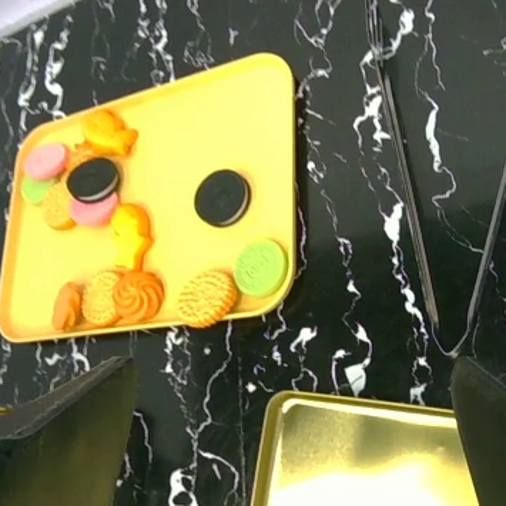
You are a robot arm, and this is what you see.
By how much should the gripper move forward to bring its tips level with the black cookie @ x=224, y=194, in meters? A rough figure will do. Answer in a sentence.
Counting only the direction the gripper points, the black cookie @ x=224, y=194 is ahead of the jaw tips by 0.27 m.
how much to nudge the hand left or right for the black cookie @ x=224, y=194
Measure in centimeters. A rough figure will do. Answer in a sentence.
The horizontal offset in the image from the tool tip to the black cookie @ x=224, y=194 is 5 cm left.
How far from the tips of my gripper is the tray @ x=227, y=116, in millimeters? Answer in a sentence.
Distance from the claw tips to the tray @ x=227, y=116 is estimated at 372 mm.
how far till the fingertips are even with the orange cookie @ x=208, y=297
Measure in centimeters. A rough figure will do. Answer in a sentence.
Moving straight along its axis, the tool tip reaches the level of the orange cookie @ x=208, y=297 after 19 cm.
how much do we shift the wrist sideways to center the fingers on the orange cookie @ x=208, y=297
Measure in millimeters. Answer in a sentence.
The arm's lateral step to align the jaws with the orange cookie @ x=208, y=297 is 63 mm left.
